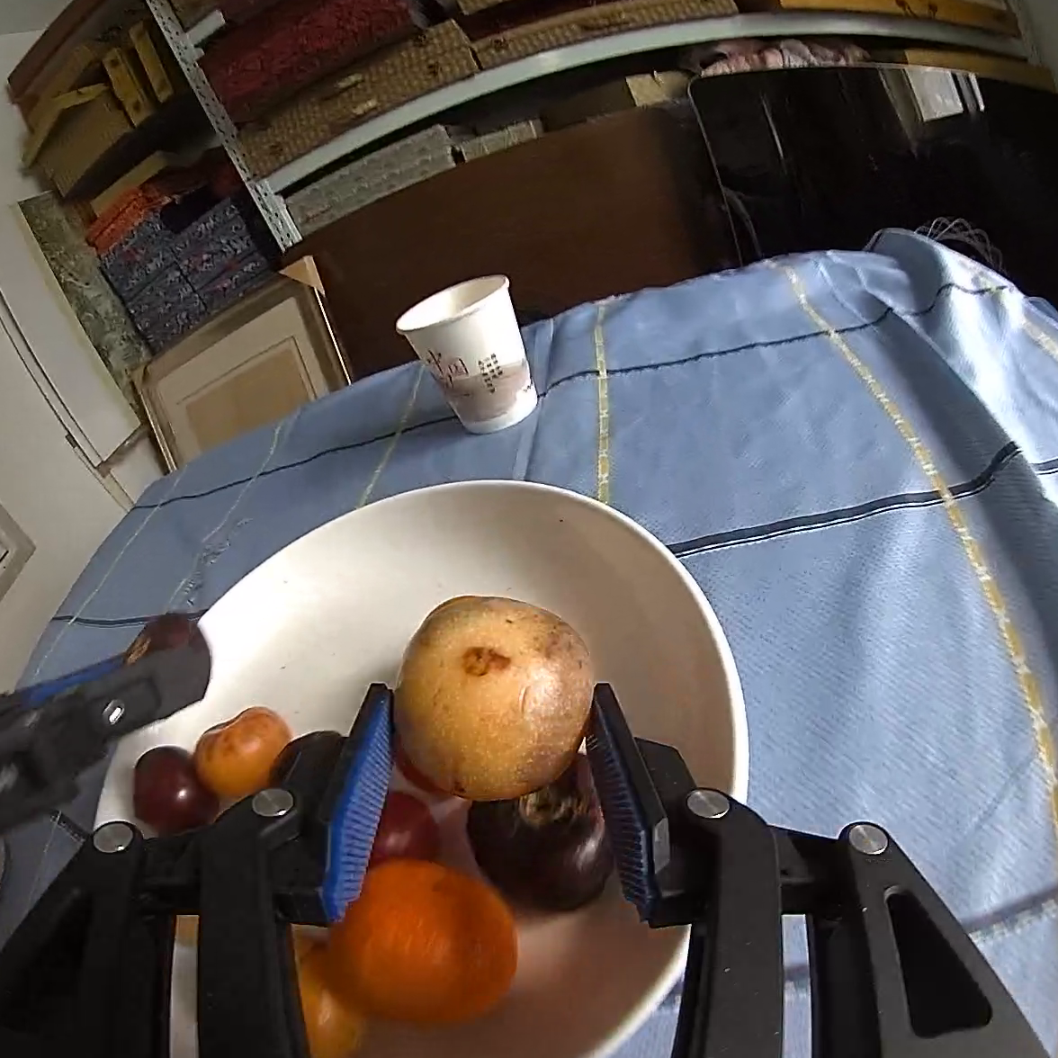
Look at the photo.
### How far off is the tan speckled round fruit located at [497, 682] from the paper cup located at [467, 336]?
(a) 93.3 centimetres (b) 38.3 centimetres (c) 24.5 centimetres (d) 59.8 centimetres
(c) 24.5 centimetres

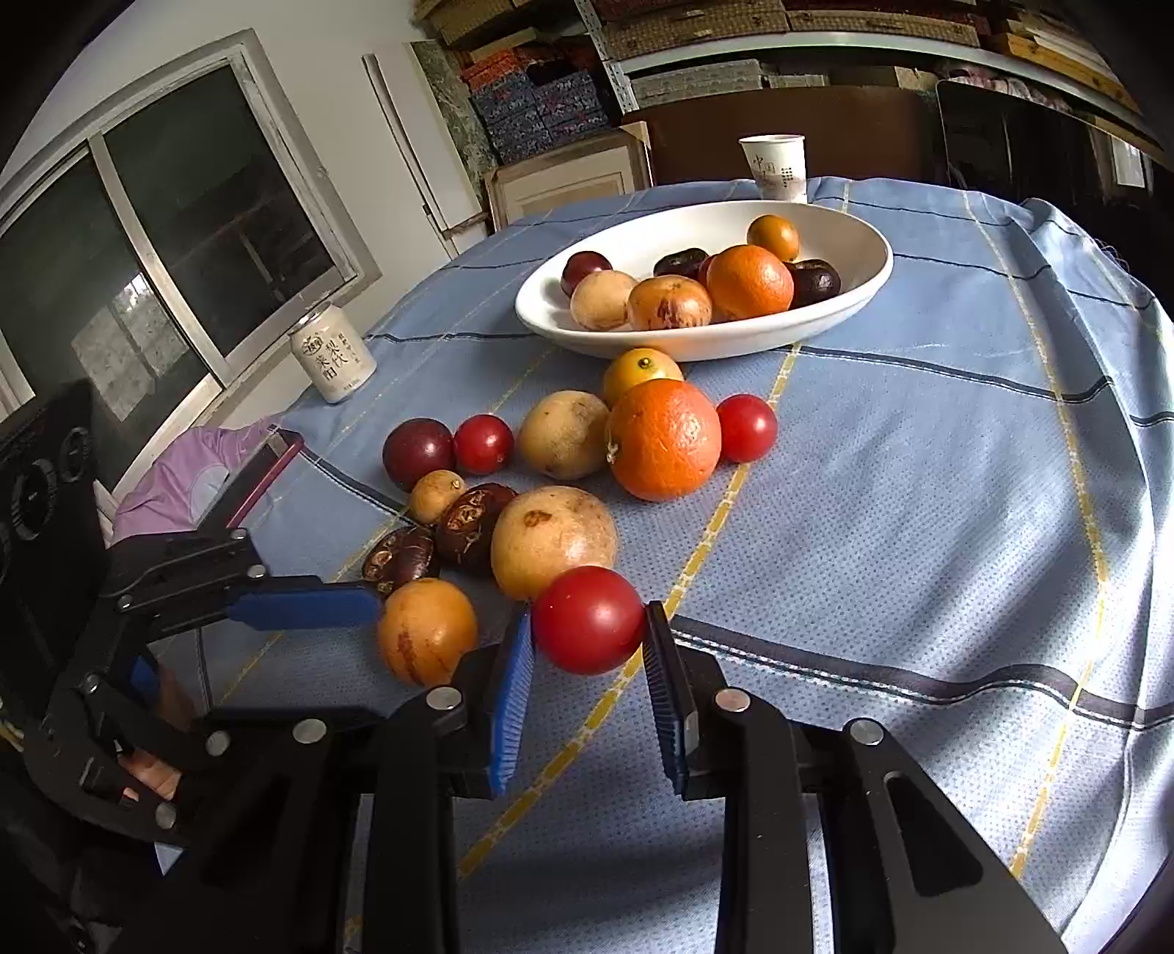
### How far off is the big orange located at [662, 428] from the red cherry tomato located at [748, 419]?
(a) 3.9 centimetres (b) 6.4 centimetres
(a) 3.9 centimetres

